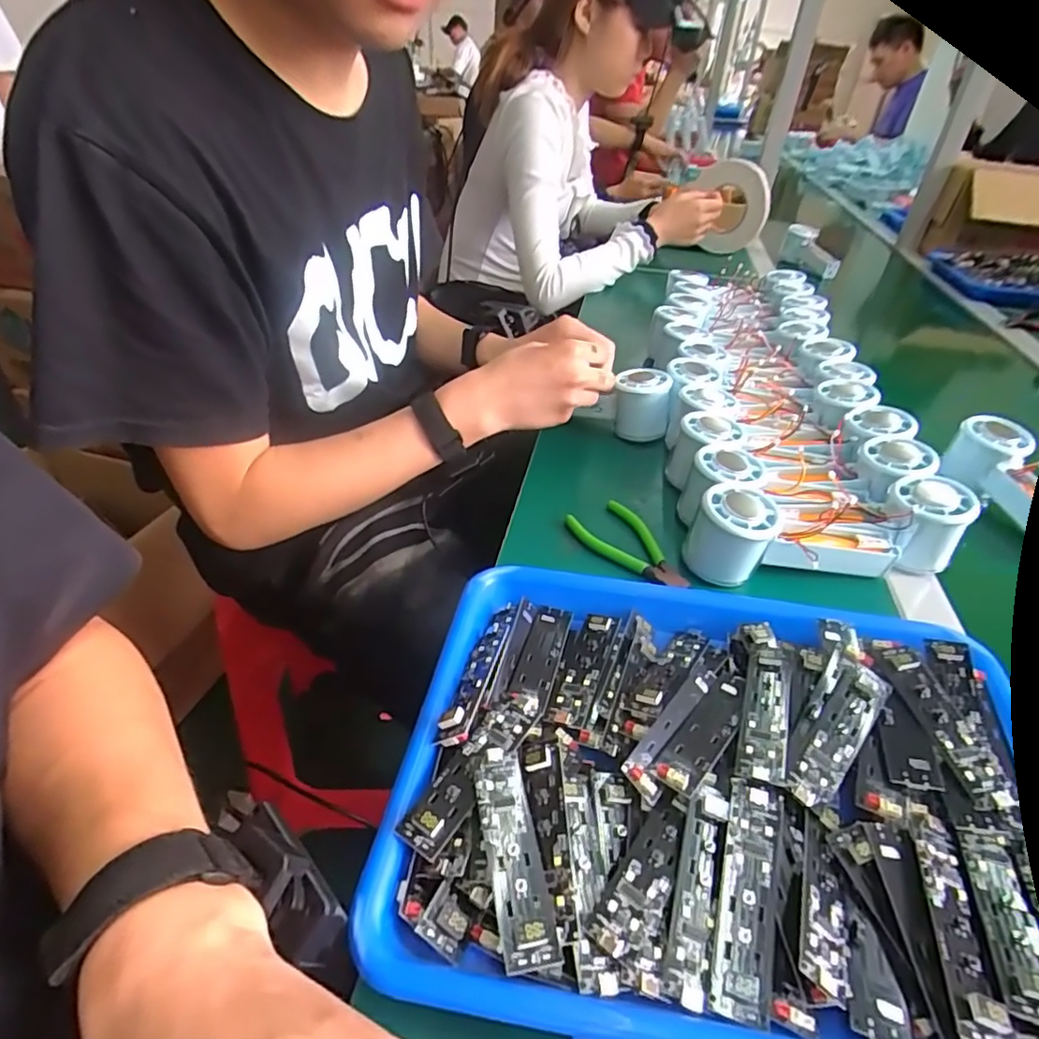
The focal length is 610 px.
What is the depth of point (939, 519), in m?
0.450
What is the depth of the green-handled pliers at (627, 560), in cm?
49.5
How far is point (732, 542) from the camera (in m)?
0.435
